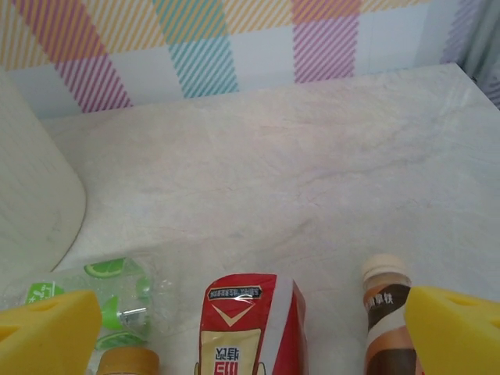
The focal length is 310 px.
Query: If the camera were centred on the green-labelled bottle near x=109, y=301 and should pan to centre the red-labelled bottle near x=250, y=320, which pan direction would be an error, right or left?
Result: Left.
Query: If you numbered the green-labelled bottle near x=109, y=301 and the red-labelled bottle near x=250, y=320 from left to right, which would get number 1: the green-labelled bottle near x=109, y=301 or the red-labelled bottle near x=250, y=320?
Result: The green-labelled bottle.
